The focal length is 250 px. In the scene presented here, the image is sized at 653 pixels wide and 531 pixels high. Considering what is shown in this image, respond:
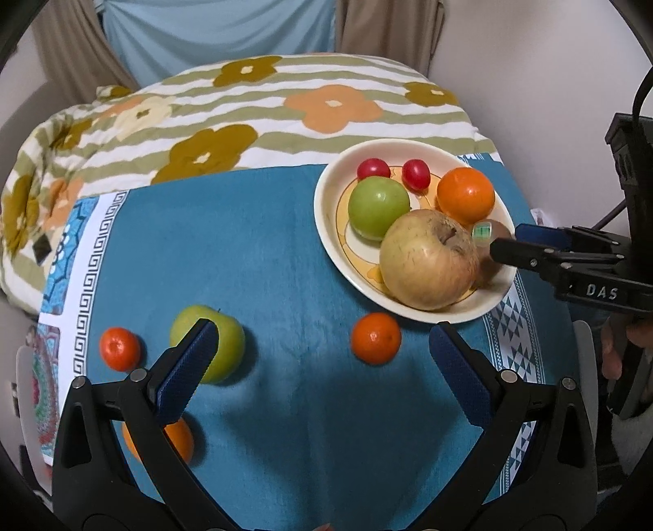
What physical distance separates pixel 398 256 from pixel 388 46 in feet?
4.742

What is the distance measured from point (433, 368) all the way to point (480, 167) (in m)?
0.271

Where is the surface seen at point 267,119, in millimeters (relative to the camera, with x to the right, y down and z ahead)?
(-159, -361, 618)

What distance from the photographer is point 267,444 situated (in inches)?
5.50

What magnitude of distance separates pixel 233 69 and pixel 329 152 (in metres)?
0.692

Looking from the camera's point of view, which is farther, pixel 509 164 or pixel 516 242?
pixel 509 164

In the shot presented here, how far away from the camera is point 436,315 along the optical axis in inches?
6.26

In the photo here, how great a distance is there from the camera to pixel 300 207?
245 mm

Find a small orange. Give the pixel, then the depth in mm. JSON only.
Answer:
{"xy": [376, 337], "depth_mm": 157}

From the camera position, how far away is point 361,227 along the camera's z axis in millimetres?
202

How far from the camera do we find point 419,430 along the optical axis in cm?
14.6

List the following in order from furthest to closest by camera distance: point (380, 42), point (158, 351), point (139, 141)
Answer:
point (380, 42) → point (139, 141) → point (158, 351)

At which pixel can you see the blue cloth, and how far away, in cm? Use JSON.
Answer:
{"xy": [265, 253], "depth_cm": 21.8}

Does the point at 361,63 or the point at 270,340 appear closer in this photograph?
the point at 270,340

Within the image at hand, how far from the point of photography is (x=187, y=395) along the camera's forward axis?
7.1 cm

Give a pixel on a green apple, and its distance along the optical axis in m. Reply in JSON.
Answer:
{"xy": [229, 343], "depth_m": 0.142}

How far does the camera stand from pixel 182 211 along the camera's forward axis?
0.791 ft

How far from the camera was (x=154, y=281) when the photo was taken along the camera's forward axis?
19.9cm

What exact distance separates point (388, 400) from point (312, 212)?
18.0cm

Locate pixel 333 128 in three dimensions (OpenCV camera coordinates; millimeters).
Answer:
(22, -326, 618)
